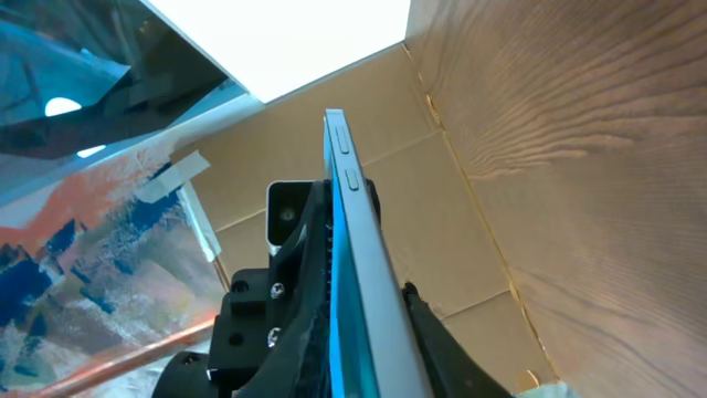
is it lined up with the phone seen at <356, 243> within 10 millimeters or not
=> Nope
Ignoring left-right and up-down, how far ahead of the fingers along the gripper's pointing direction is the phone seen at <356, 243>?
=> 0.007 meters forward.
